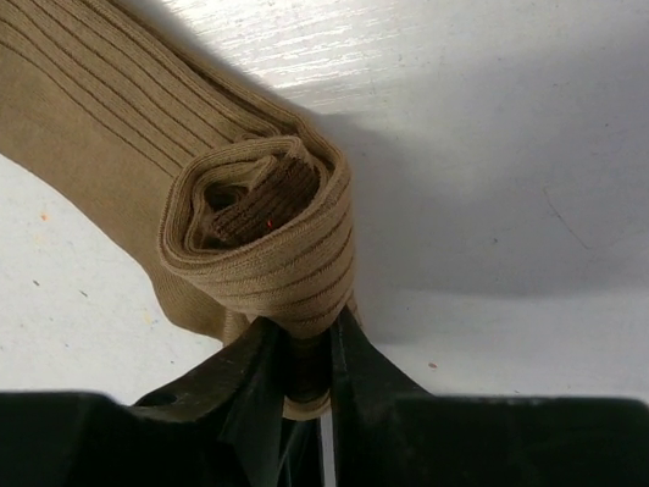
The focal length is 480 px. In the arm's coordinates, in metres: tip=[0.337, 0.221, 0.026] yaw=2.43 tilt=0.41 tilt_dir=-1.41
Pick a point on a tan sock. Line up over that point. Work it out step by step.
Tan sock: pixel (206, 177)
Going straight down, the gripper lands at: (326, 281)
Offset right in the image ≈ -0.027 m
Offset up in the image ≈ 0.043 m
Image right, in the arm's axes = (cos(yaw), sin(yaw)) = (cos(2.43), sin(2.43)) = (-0.757, 0.653)
Image up, in the arm's axes = (-sin(yaw), cos(yaw)) = (-0.653, -0.757)
Move = offset right * image right + offset up * image up = -0.027 * (-0.757, 0.653) + 0.043 * (-0.653, -0.757) = (-0.008, -0.050) m
New position = tip + move = (0.337, 0.221) + (-0.008, -0.050) = (0.329, 0.171) m
Length of the move = sqrt((-0.008)^2 + (-0.050)^2) = 0.051 m
Lined up before the move (within 0.02 m)? 0.051 >= 0.02, so no
